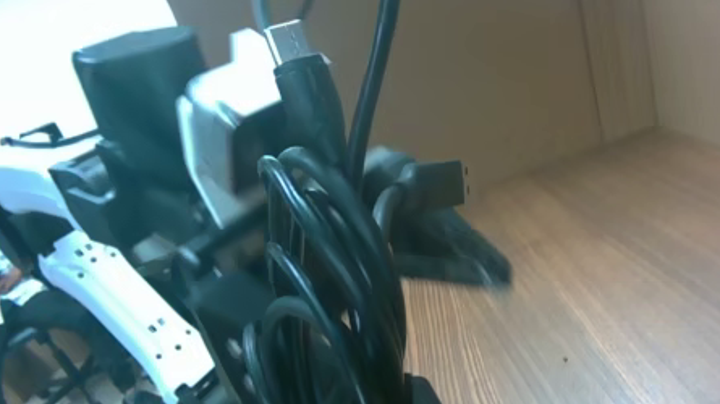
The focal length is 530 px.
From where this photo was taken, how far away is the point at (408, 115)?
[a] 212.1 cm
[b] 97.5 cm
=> b
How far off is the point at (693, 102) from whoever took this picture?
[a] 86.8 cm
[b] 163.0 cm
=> a
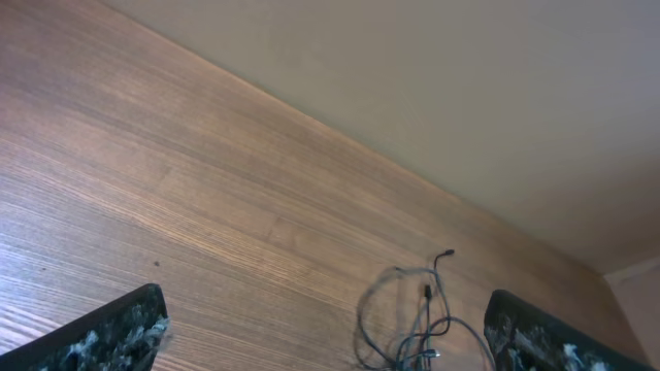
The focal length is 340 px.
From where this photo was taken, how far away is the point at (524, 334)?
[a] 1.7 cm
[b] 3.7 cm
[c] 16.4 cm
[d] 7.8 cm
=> d
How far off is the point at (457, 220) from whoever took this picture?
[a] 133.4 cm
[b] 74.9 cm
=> b
